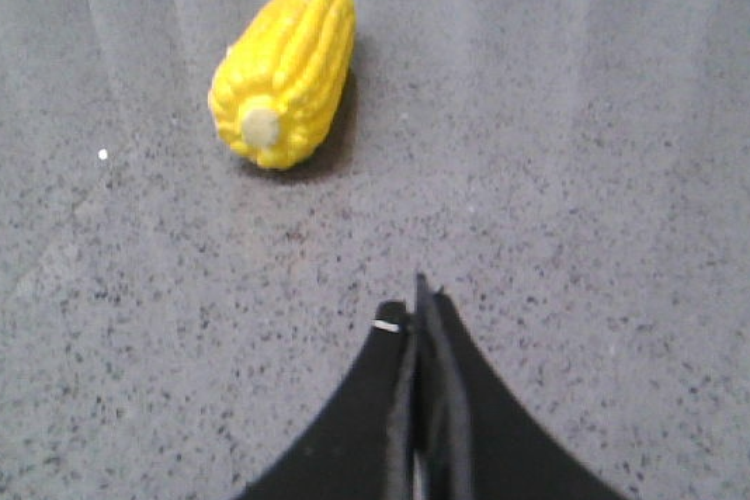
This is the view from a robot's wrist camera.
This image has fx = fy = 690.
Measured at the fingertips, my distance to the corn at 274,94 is 16.1 centimeters.
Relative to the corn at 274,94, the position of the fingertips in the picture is lower.
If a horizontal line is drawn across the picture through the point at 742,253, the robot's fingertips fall below it.
